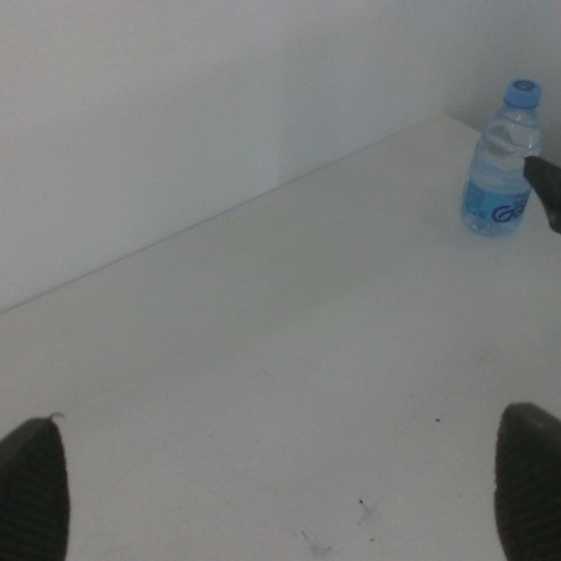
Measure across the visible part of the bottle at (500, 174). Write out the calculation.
Physical span: about 16.1 cm
Opposite edges: (487, 234), (522, 80)
Span in pixels = sqrt((522 - 487)^2 + (234 - 80)^2) = 158 px
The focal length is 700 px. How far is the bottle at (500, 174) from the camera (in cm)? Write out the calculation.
Depth = focal length * physical span / span in pixels = 700 * 16.1 / 158 = 71.3 cm
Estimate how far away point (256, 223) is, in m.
0.777
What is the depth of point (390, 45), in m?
0.798
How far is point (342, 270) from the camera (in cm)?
71.9
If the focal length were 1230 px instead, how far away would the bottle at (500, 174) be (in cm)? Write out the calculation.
Depth = focal length * physical span / span in pixels = 1230 * 16.1 / 158 = 125.3 cm
